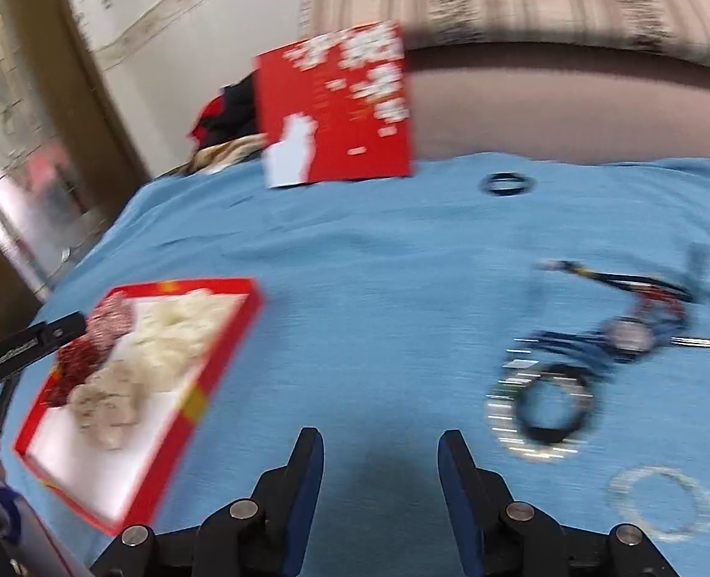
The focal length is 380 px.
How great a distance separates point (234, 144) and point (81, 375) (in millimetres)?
566

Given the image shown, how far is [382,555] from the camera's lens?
0.542 feet

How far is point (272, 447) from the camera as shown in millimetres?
239

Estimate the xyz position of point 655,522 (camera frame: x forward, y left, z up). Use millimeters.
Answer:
(125, -167, -123)

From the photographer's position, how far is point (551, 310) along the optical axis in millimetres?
260

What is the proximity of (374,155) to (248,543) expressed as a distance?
50.8 centimetres

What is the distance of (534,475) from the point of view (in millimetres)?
176

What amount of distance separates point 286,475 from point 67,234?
4.142 feet

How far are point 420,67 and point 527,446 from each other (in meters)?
0.55

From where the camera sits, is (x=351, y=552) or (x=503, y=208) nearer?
(x=351, y=552)

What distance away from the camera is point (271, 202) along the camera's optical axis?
1.832ft

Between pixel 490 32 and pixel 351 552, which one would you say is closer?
pixel 351 552

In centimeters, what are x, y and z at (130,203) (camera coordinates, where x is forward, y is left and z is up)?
(77.8, 54.5, 22.5)

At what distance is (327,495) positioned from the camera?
7.99 inches

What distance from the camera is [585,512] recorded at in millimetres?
148

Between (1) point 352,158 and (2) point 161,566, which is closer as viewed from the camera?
(2) point 161,566

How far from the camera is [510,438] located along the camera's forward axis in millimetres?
198

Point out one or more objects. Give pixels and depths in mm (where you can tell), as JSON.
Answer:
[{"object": "pale bead bracelet", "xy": [662, 503]}, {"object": "tray", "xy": [216, 360], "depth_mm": 295}]
